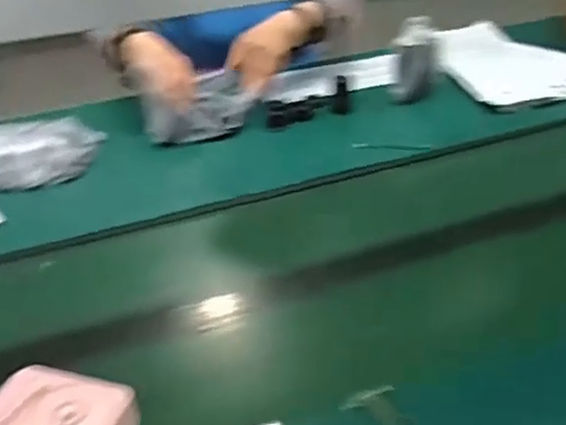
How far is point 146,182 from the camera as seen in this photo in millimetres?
1035

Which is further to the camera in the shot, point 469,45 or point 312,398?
point 469,45

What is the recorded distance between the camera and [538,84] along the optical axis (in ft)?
3.947

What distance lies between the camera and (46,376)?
654mm

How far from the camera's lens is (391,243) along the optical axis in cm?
92.2

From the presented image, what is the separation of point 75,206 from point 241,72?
1.212 ft

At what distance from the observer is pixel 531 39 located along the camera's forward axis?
1.349 metres

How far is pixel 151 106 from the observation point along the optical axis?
111.4 cm

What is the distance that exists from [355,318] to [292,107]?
0.415 m

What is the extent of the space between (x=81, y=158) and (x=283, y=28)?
0.412m

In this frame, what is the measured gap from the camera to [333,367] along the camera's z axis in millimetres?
900

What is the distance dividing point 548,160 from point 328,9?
0.517 m

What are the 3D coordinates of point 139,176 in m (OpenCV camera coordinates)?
(-0.216, -0.053, 1.042)

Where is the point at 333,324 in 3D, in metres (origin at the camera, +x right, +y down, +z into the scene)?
(0.070, 0.154, 0.915)

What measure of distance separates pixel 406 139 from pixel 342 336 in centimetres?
39.0

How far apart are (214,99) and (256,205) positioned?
262mm

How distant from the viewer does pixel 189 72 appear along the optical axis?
1.106 m

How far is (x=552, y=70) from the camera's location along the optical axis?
1225 millimetres

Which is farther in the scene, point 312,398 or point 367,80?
point 367,80

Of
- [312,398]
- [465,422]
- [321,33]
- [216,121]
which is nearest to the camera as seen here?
[465,422]

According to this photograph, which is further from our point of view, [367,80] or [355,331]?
[367,80]

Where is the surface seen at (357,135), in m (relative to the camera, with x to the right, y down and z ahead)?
(0.125, -0.126, 1.116)

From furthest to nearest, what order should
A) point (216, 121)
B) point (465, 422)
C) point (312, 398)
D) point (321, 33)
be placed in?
point (321, 33)
point (216, 121)
point (312, 398)
point (465, 422)
